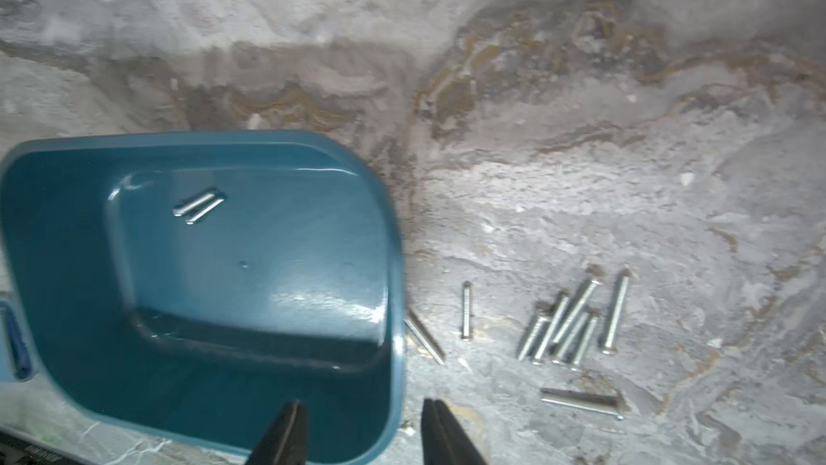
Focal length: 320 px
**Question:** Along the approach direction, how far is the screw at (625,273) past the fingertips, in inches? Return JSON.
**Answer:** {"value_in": 3.5}

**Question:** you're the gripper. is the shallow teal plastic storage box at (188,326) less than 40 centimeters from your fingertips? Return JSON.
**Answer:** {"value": true}

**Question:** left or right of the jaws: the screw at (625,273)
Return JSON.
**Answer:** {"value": "right"}

